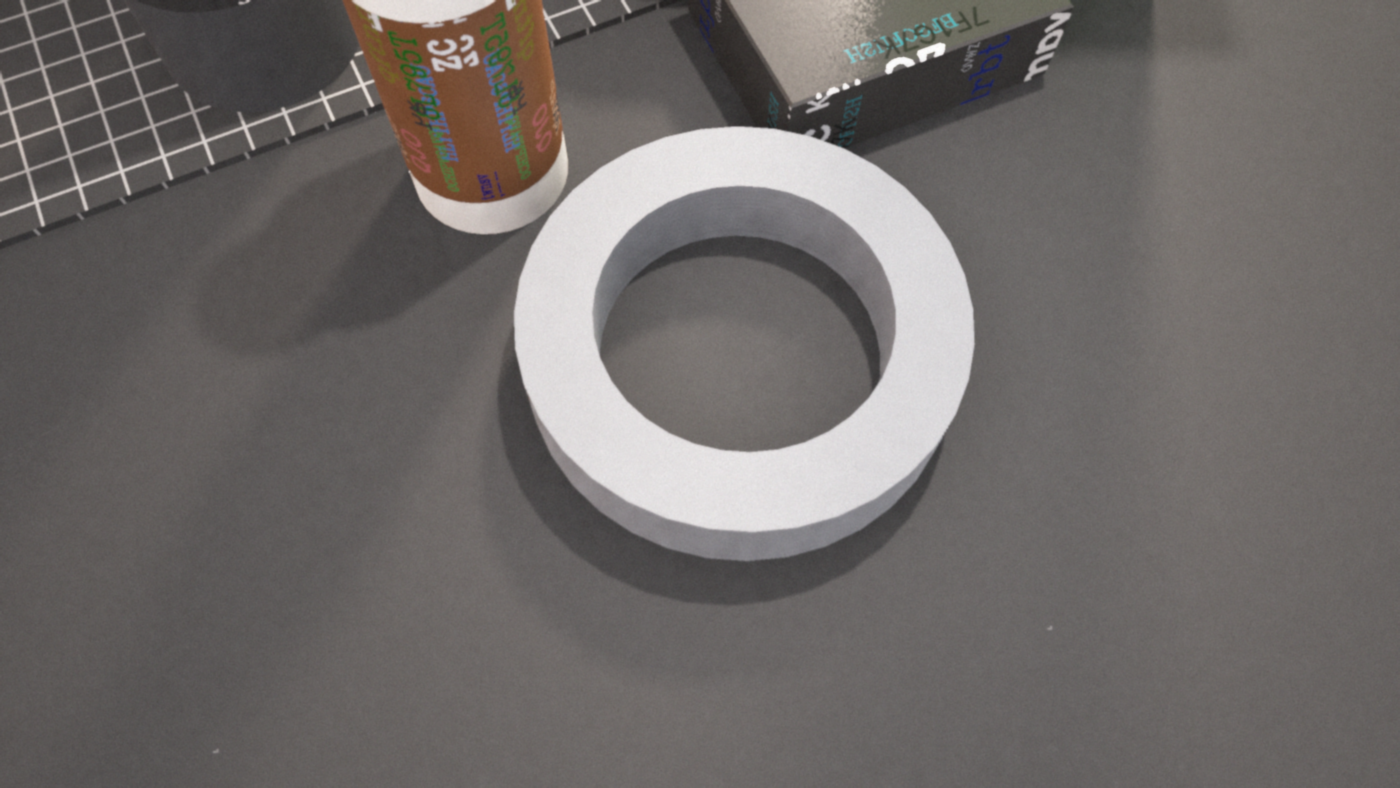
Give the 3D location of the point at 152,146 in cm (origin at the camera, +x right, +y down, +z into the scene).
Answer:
(-16.0, -7.2, 31.2)

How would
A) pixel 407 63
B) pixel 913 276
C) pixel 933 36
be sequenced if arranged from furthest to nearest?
pixel 933 36 > pixel 913 276 > pixel 407 63

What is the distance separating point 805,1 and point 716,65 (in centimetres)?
3.8

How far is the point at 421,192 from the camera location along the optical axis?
0.980 ft

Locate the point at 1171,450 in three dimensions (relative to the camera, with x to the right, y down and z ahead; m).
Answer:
(0.123, 0.015, 0.278)

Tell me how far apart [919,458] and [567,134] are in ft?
0.481

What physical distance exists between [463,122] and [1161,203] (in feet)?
0.652

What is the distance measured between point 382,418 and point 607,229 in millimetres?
77

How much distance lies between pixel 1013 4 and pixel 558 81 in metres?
0.135

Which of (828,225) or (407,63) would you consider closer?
(407,63)

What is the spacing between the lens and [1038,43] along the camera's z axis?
0.313m

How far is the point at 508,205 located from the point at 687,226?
5.0cm

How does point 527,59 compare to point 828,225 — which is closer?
point 527,59

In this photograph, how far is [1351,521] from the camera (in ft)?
0.887

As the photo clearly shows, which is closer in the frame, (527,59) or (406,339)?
(527,59)

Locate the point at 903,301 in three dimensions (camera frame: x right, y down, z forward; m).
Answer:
(0.051, -0.023, 0.268)

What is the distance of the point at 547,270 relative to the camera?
0.271 m

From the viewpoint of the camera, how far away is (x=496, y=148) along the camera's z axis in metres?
0.271

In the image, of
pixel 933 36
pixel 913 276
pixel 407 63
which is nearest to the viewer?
pixel 407 63

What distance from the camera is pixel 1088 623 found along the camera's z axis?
0.849ft

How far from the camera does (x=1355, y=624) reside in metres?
0.259

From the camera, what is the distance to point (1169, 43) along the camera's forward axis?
1.103 ft

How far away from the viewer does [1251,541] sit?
0.879 ft
